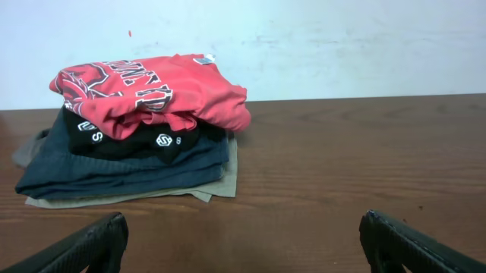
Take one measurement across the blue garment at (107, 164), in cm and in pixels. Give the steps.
Actual size ≈ 20.8 cm
Edges: (39, 153), (210, 181)
Apparent size = √((210 − 39)² + (181 − 153)²) = 173 px
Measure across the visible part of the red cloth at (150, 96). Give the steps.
Actual size ≈ 24.6 cm
Edges: (65, 103), (245, 90)
Apparent size = √((245 − 65)² + (103 − 90)²) = 180 px
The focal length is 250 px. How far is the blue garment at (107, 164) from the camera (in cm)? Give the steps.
Depth = focal length × actual size ÷ apparent size = 250 × 20.8 ÷ 173 = 30.1 cm
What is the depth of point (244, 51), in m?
0.557
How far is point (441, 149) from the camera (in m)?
0.432
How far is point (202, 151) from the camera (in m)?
0.342
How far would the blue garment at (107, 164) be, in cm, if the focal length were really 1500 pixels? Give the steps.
Depth = focal length × actual size ÷ apparent size = 1500 × 20.8 ÷ 173 = 180.3 cm
